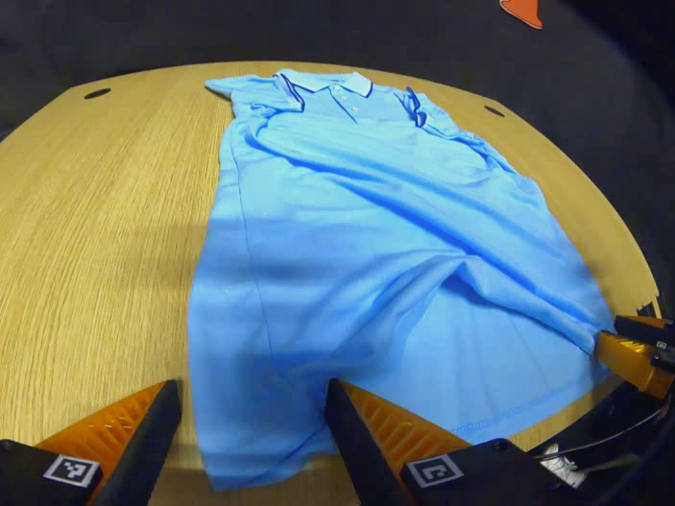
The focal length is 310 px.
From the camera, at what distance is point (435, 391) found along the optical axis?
0.155m

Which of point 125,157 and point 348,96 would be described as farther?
point 348,96

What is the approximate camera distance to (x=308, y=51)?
0.562 m

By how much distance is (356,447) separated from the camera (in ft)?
0.324

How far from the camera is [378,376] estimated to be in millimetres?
154

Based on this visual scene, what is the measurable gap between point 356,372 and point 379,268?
0.252 feet

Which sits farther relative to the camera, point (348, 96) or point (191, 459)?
point (348, 96)

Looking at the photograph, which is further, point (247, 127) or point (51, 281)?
point (247, 127)

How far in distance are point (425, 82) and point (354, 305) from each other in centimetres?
73.4

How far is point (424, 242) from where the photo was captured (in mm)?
229

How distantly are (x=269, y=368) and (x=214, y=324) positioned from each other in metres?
0.041

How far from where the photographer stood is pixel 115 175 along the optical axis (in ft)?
0.749

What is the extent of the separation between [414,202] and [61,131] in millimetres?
483

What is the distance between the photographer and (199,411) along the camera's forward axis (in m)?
0.120

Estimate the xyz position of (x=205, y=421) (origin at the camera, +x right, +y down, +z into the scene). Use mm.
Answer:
(-58, 93, 117)

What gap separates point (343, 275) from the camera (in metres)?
0.192

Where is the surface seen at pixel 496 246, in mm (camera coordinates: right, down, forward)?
(138, -9, 238)

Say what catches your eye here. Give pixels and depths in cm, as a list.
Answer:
- light blue polo shirt [369,240]: 21.7 cm
- diagonal ridge [503,293]: 20.0 cm
- hem [253,461]: 11.0 cm
- wooden table [52,240]: 16.7 cm
